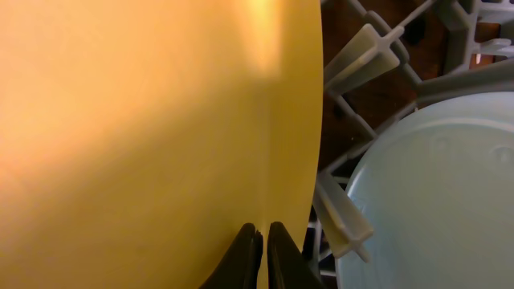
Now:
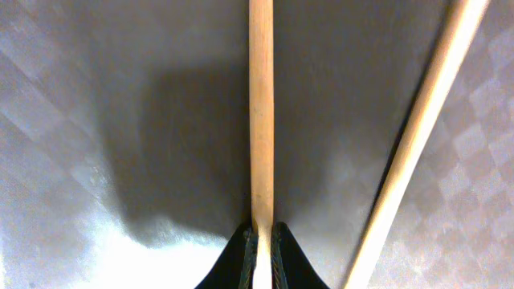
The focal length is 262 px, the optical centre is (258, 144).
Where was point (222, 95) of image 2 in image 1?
out of view
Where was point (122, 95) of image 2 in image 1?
out of view
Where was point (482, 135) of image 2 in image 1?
out of view
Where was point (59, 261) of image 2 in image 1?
out of view
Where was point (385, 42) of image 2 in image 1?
out of view
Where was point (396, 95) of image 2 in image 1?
out of view
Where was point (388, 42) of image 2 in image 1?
out of view
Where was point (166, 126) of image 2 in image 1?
out of view
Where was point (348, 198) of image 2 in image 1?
out of view
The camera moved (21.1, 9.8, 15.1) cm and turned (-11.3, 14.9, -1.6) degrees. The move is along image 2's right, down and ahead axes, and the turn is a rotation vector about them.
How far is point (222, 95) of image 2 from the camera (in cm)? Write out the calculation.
Match in image 1: out of view, so can't triangulate
Depth ~ 7.9 cm
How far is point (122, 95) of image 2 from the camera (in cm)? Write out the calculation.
Match in image 1: out of view, so can't triangulate
Depth ~ 7.5 cm
